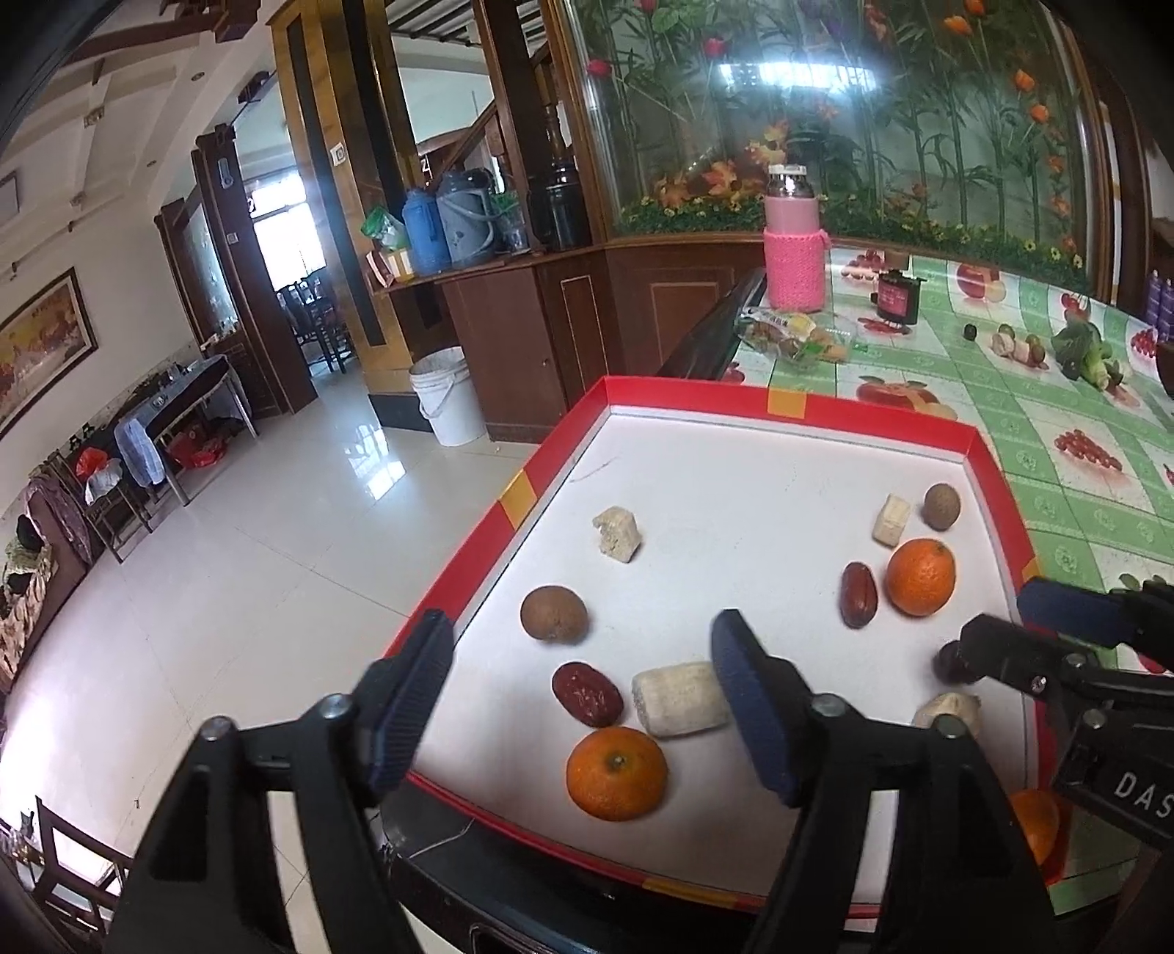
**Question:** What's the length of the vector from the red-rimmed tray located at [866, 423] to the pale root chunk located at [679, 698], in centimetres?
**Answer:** ~21.3 cm

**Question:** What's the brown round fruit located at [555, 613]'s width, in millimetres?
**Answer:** ~26 mm

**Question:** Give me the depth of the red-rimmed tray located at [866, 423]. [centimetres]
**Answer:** ~23.9 cm

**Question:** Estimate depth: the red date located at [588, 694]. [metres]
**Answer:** ~0.143 m

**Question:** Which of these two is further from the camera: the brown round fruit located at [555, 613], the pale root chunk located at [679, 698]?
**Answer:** the brown round fruit

